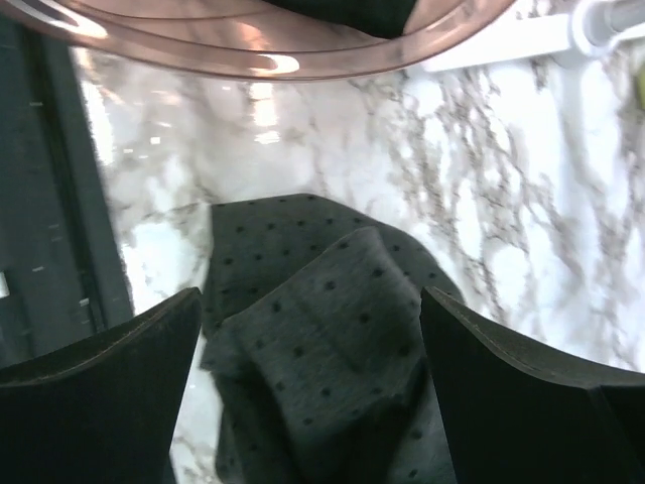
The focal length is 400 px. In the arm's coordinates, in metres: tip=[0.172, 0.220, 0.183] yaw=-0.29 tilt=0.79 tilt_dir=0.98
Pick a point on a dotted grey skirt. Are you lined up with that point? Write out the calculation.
Dotted grey skirt: at (323, 343)
Where the gripper would land, going straight down: (295, 283)
Gap right in the picture: about 0.010 m
Gap up in the picture: about -0.025 m
Picture right, in the arm's axes = (cos(yaw), sin(yaw)) = (cos(-0.29), sin(-0.29)) = (0.958, -0.286)
Picture up, in the arm's axes = (-sin(yaw), cos(yaw)) = (0.286, 0.958)
Move = gap right * picture right + gap up * picture up = 0.010 * (0.958, -0.286) + (-0.025) * (0.286, 0.958) = (0.002, -0.027) m
Target = tip + move = (0.172, 0.220) + (0.002, -0.027) = (0.174, 0.193) m
Length of the move = sqrt(0.002^2 + (-0.027)^2) = 0.027 m
Lined up (within 0.02 m)? 0.027 >= 0.02, so no
